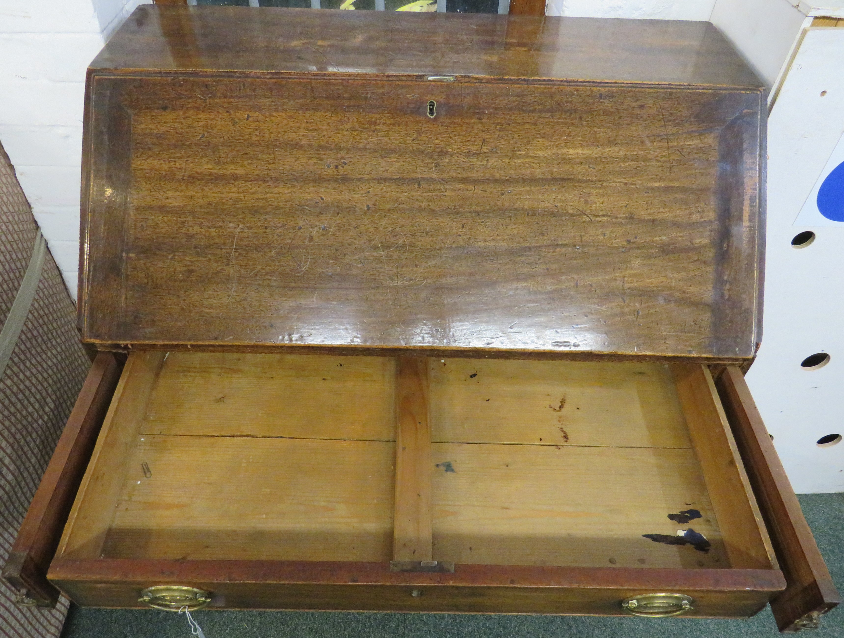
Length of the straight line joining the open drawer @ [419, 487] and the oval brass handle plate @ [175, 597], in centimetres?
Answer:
~33.3 cm
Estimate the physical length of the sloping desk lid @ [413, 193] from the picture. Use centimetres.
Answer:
Roughly 92.0 cm.
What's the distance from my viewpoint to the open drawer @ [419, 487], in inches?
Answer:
Its depth is about 39.1 in.
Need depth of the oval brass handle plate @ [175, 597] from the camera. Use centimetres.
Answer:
Approximately 88.7 cm.
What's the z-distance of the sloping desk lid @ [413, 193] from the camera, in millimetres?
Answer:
It's 1003 mm away.
